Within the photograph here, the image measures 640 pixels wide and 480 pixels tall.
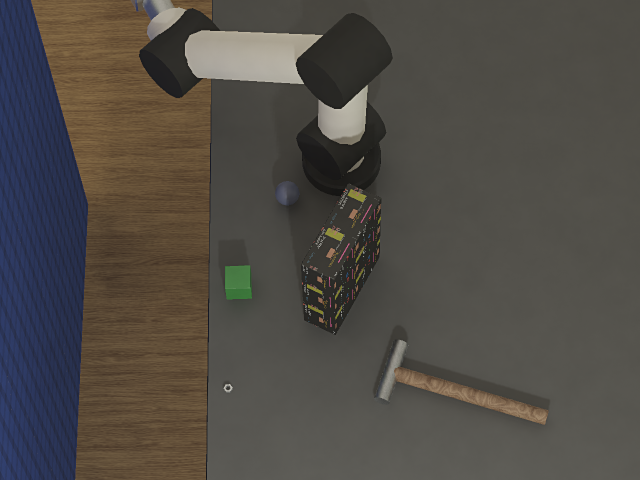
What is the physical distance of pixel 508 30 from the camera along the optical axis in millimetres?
3335

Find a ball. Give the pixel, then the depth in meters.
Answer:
[287, 193], 3.142 meters

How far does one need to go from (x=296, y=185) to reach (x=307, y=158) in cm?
5.2

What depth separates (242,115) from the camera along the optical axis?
3262mm

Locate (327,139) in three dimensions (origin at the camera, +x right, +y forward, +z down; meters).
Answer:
(0.013, 3.065, -0.172)

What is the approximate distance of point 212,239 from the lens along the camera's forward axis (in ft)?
10.332

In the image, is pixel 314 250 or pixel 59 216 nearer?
pixel 314 250

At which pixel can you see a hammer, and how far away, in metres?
(447, 388), 2.989 metres

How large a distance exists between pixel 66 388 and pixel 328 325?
89.7cm

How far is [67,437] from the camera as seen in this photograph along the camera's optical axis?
12.254 ft

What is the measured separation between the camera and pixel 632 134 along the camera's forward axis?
3.231 meters

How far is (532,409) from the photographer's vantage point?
296.9 cm

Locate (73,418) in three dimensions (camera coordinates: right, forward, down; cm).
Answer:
(-52.6, 382.6, 38.1)

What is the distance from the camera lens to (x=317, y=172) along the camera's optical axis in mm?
3166

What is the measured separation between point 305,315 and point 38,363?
2.028 ft

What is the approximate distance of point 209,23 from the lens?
3077 mm

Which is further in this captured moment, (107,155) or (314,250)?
(107,155)

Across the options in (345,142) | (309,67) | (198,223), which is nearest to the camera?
(309,67)

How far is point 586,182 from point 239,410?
0.744 metres
